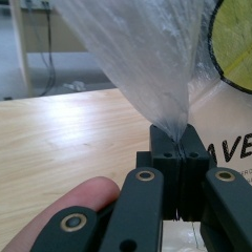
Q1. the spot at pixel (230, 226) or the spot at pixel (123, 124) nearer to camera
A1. The spot at pixel (230, 226).

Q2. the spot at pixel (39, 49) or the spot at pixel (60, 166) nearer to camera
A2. The spot at pixel (60, 166).

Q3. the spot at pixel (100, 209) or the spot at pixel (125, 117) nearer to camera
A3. The spot at pixel (100, 209).

